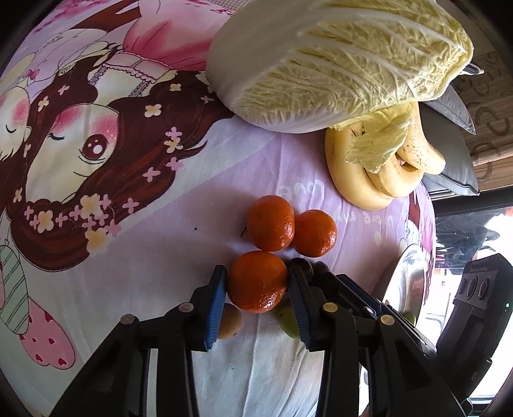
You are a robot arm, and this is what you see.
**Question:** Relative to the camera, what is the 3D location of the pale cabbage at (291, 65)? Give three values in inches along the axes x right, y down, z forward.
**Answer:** (0.7, -2.9, 2.8)

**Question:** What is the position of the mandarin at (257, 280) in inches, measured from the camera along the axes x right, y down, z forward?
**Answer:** (0.0, 1.4, 4.3)

